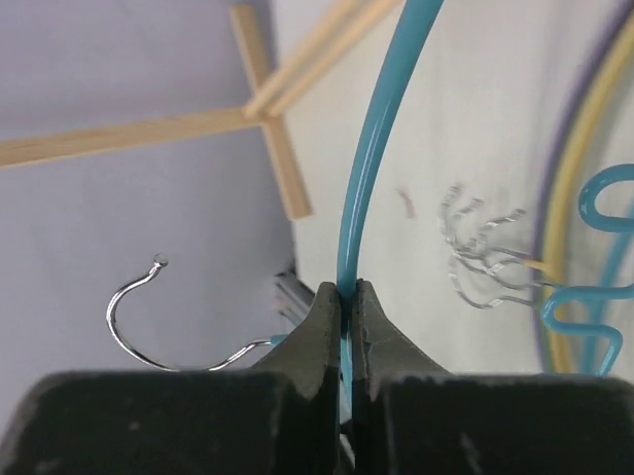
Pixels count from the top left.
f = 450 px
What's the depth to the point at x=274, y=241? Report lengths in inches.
Roughly 28 inches.
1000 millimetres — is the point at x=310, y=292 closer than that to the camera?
Yes.
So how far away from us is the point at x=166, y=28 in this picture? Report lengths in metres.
Roughly 0.53 metres.
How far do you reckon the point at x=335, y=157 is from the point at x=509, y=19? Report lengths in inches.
Roughly 10 inches.
